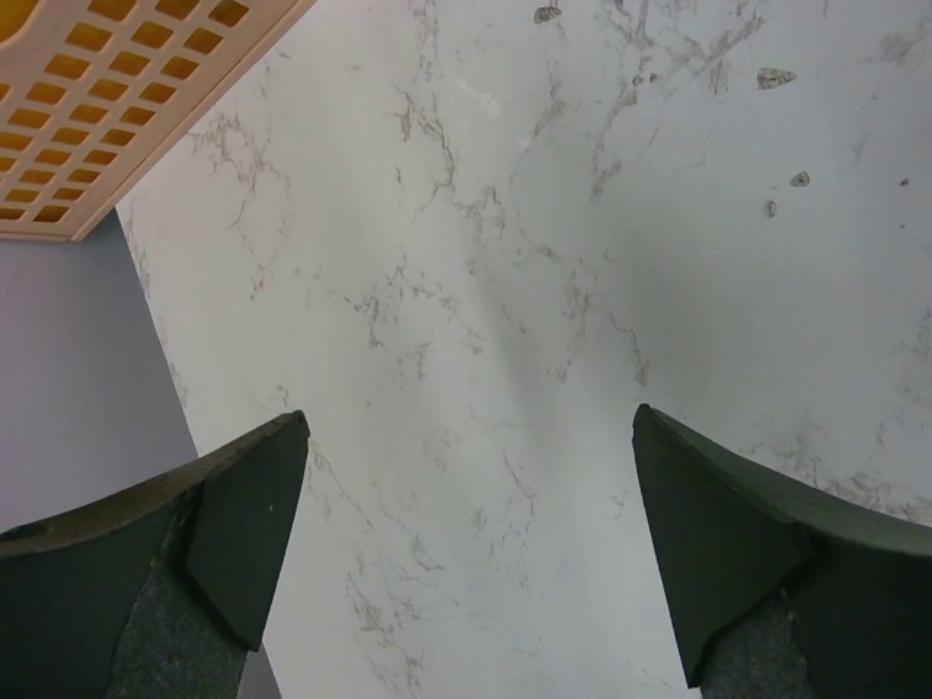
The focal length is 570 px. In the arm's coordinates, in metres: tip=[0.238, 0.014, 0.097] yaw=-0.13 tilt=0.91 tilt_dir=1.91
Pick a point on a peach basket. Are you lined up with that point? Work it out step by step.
Peach basket: at (105, 79)
Where the gripper would land, going straight down: (582, 380)
Gap right in the picture ≈ -0.211 m
Gap up in the picture ≈ 0.135 m
Picture right, in the arm's axes = (cos(yaw), sin(yaw)) = (cos(-0.13), sin(-0.13)) = (0.992, -0.130)
Picture up, in the arm's axes = (-sin(yaw), cos(yaw)) = (0.130, 0.992)
Move = gap right × picture right + gap up × picture up = -0.211 × (0.992, -0.130) + 0.135 × (0.130, 0.992) = (-0.192, 0.161) m
Target = tip + move = (0.238, 0.014) + (-0.192, 0.161) = (0.046, 0.175) m
Distance to move = √((-0.192)² + 0.161²) = 0.251 m
Lined up (within 0.02 m)? 0.251 ≥ 0.02, so no
